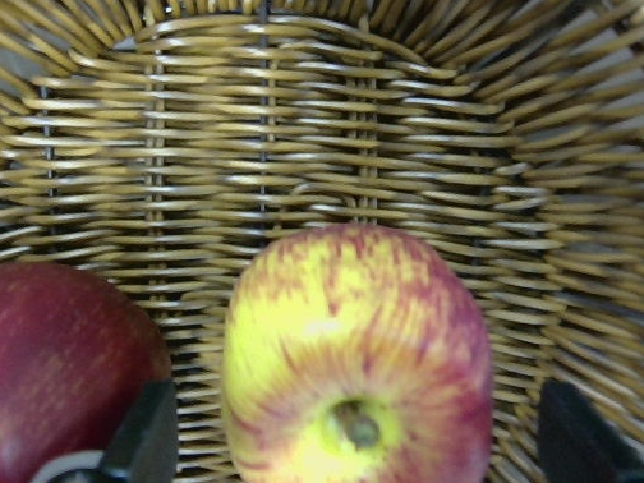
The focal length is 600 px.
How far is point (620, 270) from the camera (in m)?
0.179
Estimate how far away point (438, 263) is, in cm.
15.2
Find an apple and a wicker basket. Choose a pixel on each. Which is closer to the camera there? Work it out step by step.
Apple: at (357, 362), depth ~ 13.4 cm
Wicker basket: at (141, 87), depth ~ 18.9 cm
Comparison: 13.4 < 18.9
Closer to the camera: apple
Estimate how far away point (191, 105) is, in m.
0.190
